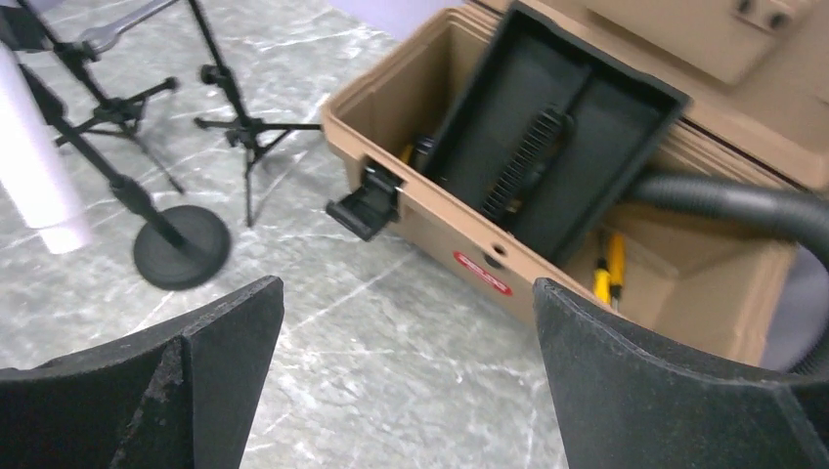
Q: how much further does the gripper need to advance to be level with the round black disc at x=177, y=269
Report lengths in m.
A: Something like 0.204 m.
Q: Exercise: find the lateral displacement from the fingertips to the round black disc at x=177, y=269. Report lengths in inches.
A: Approximately 11.1 in left.
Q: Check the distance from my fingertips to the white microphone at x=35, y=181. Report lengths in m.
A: Something like 0.257 m.
